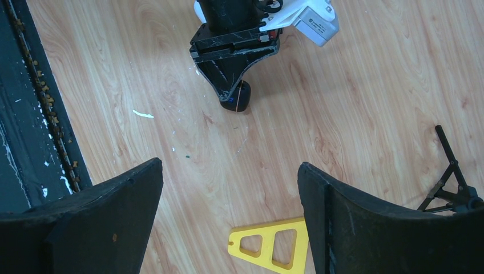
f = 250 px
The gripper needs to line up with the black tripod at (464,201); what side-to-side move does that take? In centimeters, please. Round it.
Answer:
32 cm to the right.
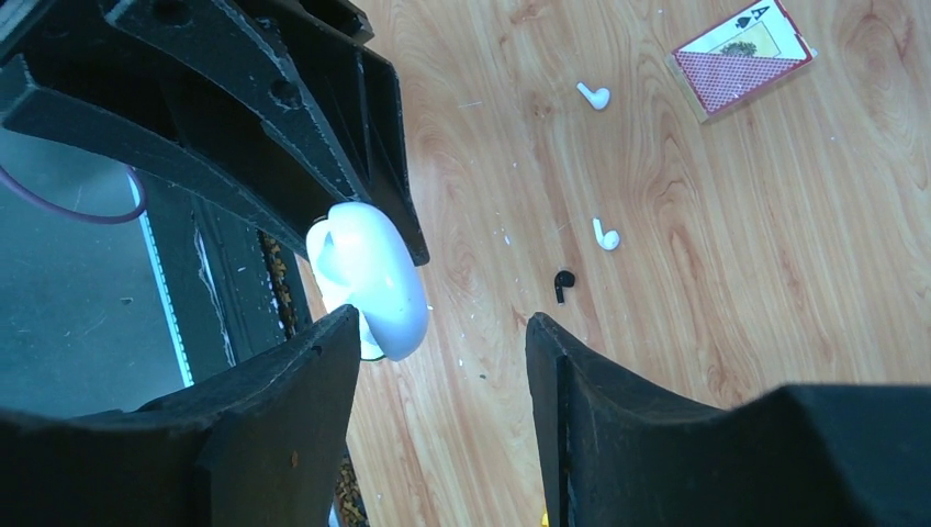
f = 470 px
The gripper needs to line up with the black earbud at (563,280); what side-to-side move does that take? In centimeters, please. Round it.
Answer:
10 cm to the right.
